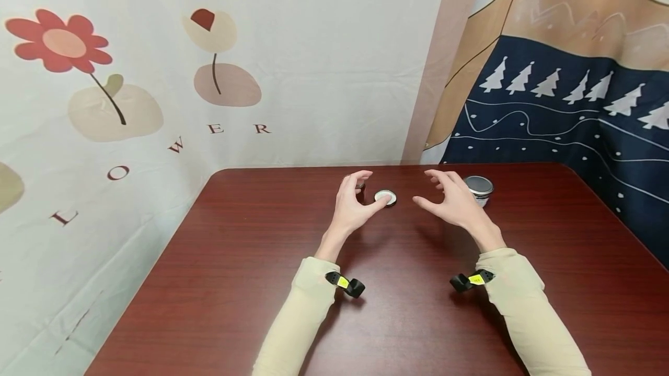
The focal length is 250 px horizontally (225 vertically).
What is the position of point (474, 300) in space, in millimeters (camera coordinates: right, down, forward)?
(231, 223, 436)

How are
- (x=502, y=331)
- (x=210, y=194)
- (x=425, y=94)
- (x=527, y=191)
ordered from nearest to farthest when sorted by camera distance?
(x=502, y=331), (x=425, y=94), (x=527, y=191), (x=210, y=194)

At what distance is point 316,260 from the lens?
1.295 ft

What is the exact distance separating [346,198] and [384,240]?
6.35 inches

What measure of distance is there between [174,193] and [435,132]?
669mm

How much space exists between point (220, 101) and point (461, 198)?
56.8 centimetres

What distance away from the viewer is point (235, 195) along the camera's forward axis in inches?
26.17

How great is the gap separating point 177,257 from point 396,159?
59.2 cm

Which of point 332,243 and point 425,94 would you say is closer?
point 332,243

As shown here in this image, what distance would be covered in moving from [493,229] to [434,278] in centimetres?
15.3

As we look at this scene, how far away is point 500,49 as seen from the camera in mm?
474

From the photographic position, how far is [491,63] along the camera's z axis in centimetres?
49.2

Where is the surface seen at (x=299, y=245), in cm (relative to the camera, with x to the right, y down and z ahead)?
(-9.8, 14.1, 54.2)

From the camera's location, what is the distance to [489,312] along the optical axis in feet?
1.388

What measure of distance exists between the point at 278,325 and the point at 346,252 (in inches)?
8.36

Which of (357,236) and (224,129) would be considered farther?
(224,129)

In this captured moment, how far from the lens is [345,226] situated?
424mm

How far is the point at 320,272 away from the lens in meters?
0.385

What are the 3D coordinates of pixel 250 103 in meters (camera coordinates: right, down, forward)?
(-0.217, -0.218, 0.573)

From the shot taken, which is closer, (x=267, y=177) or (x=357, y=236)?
(x=357, y=236)

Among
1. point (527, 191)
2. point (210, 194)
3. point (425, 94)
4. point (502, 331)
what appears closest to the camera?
point (502, 331)

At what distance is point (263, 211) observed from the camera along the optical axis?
2.039 feet

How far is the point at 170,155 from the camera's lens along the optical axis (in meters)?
0.563
